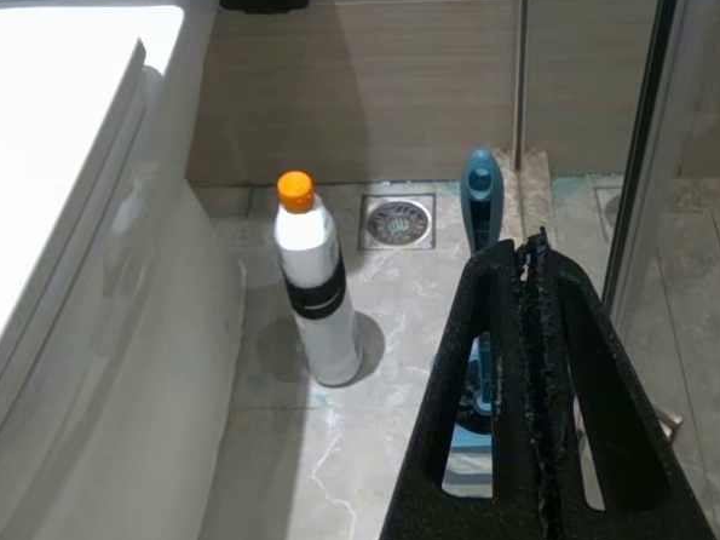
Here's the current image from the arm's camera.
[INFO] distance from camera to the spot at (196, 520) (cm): 73.7
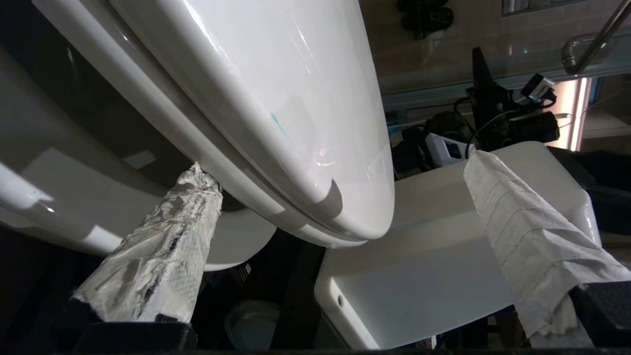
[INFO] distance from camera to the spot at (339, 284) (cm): 32.2
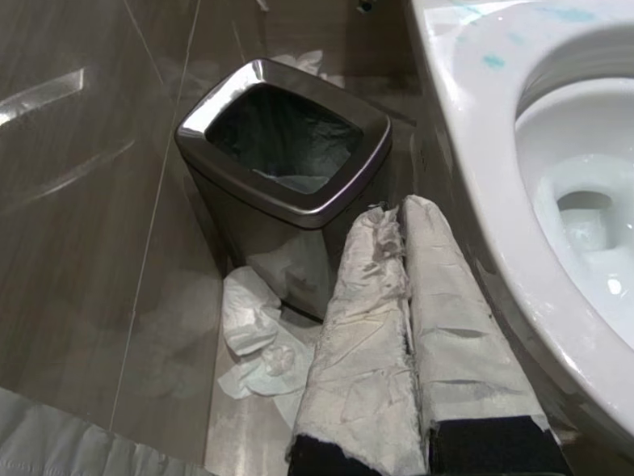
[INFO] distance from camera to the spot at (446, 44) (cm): 48.1
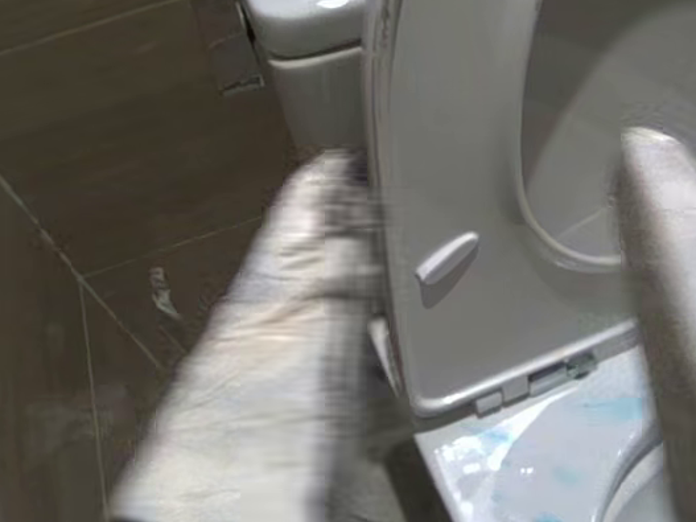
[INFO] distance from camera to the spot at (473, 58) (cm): 41.8
